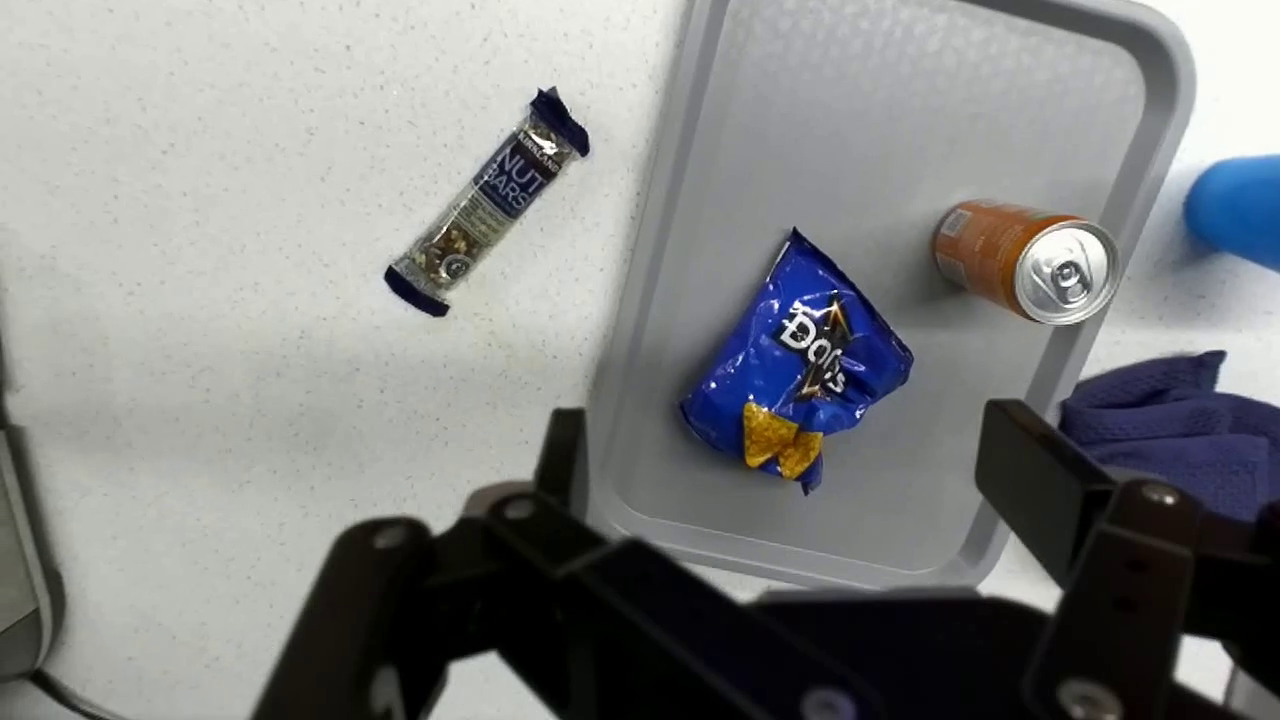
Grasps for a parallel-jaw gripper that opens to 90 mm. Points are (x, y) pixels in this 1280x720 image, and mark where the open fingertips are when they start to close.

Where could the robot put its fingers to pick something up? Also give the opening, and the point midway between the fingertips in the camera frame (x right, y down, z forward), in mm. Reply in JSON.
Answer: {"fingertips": [[1004, 328], [1065, 194]], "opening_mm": 77, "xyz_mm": [211, -48, 398]}

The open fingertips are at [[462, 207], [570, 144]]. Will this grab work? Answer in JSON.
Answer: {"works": false, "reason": "too_narrow"}

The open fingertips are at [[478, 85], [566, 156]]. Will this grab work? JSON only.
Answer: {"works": false, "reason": "finger_hits_object"}

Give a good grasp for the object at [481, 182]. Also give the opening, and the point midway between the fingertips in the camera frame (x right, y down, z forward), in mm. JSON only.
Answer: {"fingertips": [[453, 172], [524, 239]], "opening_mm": 59, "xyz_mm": [-98, -91, 456]}

